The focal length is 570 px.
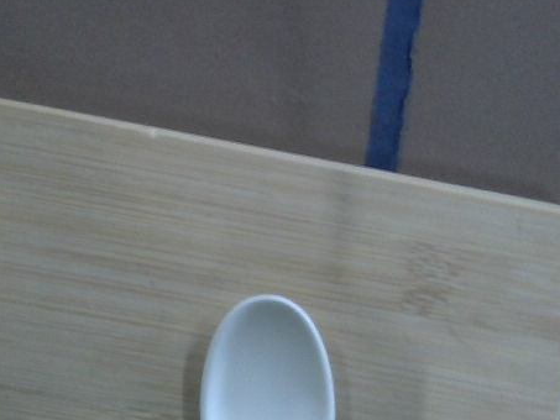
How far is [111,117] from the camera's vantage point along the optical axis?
158 millimetres

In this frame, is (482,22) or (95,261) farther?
(482,22)

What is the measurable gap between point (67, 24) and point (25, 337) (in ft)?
0.280

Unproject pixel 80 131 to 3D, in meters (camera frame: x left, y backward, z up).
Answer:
(0.050, -0.144, 0.020)

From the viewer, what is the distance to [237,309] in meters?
0.142

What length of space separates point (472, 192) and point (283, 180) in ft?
0.158

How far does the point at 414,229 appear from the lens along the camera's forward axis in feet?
0.492

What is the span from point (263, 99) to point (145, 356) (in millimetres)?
77

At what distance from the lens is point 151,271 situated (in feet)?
0.478

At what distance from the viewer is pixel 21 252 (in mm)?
143

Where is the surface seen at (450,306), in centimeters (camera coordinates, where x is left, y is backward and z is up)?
(-4.4, -15.1, -2.5)

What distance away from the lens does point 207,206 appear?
146 millimetres

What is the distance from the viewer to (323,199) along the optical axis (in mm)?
148

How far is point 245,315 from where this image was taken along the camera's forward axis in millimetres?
142

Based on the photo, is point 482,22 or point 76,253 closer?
point 76,253

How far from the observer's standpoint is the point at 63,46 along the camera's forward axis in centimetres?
15.6

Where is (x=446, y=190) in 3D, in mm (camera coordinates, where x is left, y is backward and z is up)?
(-42, -150, 5)

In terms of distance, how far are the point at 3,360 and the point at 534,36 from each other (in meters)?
0.168

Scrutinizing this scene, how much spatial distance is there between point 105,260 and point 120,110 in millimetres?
43
